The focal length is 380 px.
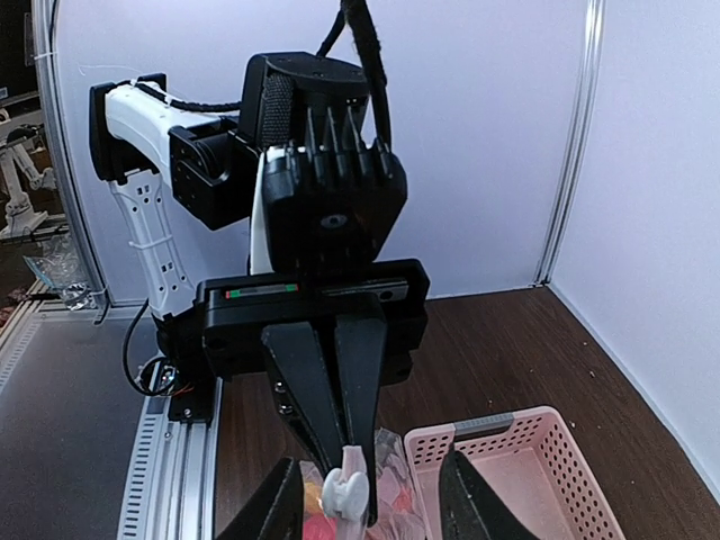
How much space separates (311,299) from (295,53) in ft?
0.476

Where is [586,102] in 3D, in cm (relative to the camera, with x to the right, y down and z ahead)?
(46.2, -34.4, 65.4)

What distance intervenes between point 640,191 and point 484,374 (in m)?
0.441

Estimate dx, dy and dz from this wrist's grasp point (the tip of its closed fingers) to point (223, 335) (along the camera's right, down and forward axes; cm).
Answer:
(-5.6, -2.9, 4.5)

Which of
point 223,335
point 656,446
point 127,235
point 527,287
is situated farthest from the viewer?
point 527,287

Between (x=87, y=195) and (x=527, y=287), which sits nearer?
(x=87, y=195)

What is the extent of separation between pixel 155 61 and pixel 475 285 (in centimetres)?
78.7

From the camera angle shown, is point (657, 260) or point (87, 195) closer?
point (657, 260)

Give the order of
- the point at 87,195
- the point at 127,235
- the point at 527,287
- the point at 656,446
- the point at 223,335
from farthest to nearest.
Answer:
1. the point at 527,287
2. the point at 127,235
3. the point at 87,195
4. the point at 656,446
5. the point at 223,335

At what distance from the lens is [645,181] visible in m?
0.548

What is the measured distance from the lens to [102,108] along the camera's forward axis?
0.321 m

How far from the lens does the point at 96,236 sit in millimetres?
621

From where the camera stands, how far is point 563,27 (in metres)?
0.578

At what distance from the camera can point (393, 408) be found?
21.23 inches

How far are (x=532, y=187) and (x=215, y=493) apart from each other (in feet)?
2.629

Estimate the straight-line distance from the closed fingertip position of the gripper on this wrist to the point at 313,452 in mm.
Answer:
61

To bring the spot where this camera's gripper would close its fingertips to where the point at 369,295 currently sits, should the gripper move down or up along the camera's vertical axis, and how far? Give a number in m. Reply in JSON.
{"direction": "up", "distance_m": 0.043}

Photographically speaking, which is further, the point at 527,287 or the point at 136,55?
the point at 527,287

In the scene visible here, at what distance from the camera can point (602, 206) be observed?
0.669m

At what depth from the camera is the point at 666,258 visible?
1.685ft

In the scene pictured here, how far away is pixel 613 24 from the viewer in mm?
533

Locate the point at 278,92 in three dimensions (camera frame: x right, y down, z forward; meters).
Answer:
(-0.042, -0.085, 0.169)

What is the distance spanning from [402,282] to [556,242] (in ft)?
2.579

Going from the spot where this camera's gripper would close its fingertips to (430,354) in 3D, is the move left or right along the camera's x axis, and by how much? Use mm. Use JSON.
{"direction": "right", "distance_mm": 110}

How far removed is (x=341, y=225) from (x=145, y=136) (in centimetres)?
28.4

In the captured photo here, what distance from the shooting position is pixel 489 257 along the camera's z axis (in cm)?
82.2

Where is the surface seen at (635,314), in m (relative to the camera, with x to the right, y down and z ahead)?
(0.507, 0.088, 0.591)
